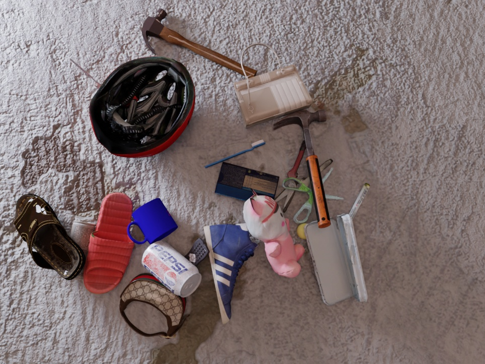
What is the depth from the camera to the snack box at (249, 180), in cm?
116.6
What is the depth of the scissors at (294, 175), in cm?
117.0
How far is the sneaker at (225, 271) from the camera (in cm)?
110.7
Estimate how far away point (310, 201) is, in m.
1.144
